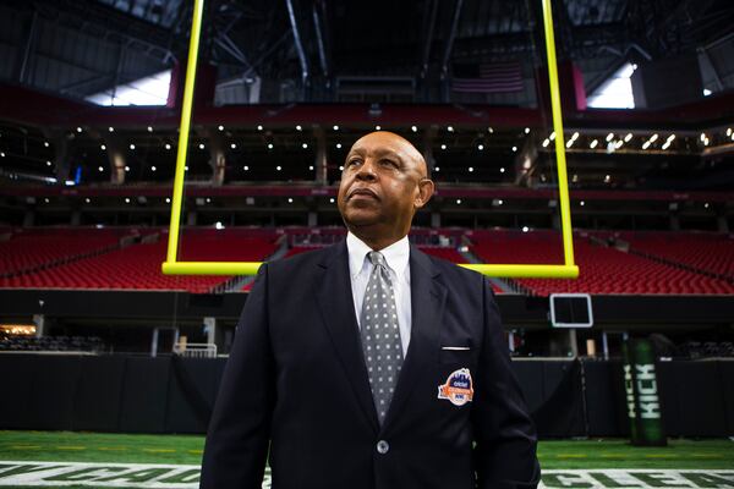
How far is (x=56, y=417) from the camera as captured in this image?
7.18 meters

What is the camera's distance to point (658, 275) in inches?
590

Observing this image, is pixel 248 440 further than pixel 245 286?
No

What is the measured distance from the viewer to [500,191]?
68.0 feet

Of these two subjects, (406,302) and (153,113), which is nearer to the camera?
(406,302)

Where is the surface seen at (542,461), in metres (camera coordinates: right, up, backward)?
(1.88, -2.33, -4.75)

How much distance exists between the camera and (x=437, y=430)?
1.26m

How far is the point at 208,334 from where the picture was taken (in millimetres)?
13109

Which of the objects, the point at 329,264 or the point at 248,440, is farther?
the point at 329,264

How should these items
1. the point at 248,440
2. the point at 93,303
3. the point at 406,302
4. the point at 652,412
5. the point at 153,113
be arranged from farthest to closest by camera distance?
1. the point at 153,113
2. the point at 93,303
3. the point at 652,412
4. the point at 406,302
5. the point at 248,440

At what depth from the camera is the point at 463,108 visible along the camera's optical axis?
21.2 meters

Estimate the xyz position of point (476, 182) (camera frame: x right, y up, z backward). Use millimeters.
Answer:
(5882, 3319, -23750)

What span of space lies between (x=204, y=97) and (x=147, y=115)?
3.02 meters

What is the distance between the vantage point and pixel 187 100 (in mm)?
3115

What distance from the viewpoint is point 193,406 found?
277 inches

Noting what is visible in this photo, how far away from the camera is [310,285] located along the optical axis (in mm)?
1448

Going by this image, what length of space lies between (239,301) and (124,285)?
3772 mm

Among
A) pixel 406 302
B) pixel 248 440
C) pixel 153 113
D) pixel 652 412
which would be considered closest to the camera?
pixel 248 440

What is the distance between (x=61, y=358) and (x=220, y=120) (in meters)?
15.6

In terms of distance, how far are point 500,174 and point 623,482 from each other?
22.4 m

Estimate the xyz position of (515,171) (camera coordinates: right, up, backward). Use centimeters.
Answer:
(795, 389, -2364)

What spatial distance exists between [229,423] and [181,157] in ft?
7.43

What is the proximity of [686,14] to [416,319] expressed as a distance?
97.6 feet
